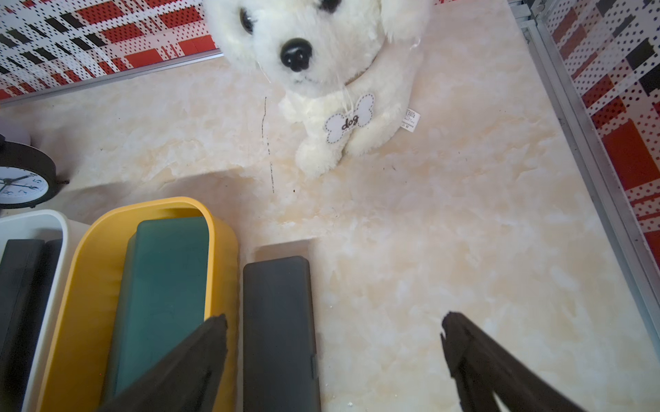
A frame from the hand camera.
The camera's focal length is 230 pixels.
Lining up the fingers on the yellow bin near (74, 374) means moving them 25.5 cm to the left and 15.5 cm down.
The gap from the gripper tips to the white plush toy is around 14.4 cm.
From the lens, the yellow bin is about 22.7 cm away.
